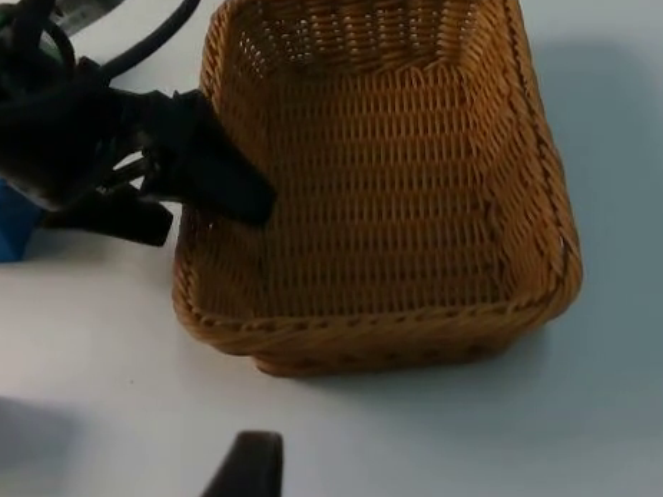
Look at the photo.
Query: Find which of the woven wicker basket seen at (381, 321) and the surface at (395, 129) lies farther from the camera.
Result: The surface at (395, 129)
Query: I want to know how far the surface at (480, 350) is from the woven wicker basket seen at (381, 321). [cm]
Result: Around 7.4 cm
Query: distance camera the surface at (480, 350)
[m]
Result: Around 0.448 m
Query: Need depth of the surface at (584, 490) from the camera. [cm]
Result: Around 40.7 cm
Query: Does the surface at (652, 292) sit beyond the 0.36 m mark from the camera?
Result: Yes
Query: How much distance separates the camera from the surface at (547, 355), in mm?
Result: Around 457 mm
